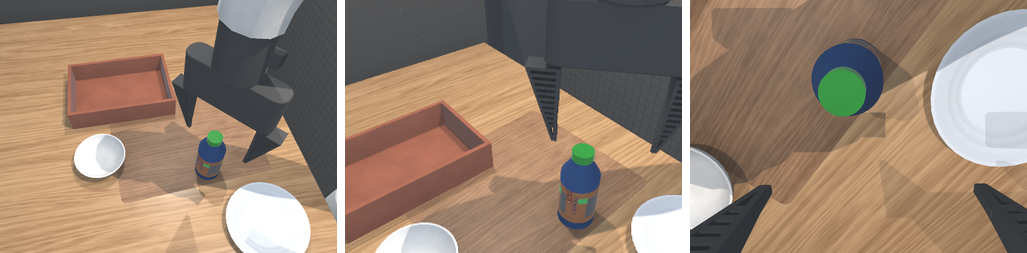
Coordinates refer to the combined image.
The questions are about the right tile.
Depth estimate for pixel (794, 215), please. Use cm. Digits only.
37.2

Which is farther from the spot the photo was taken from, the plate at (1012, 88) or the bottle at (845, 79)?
plate

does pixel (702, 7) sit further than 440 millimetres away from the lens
No.

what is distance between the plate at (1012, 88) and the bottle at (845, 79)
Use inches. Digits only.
8.4

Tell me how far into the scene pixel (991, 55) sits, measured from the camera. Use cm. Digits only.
28.6

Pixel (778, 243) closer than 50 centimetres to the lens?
Yes.

